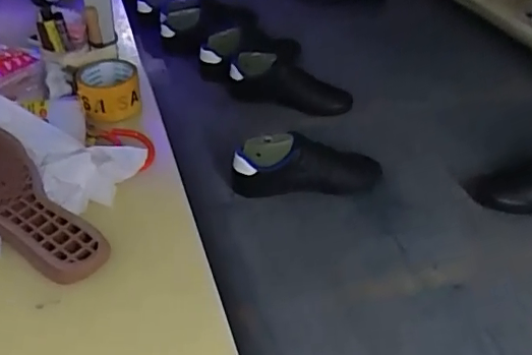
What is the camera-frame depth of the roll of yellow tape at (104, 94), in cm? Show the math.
Edges: (76, 90), (139, 90)
Actual size across the line of sight ≈ 9.4 cm
Size in pixels = 139 − 76 = 63 px
Focal length ≈ 570 px
Distance from the camera = focal length × actual size ÷ size in pixels = 570 × 9.4 ÷ 63 = 85.0 cm
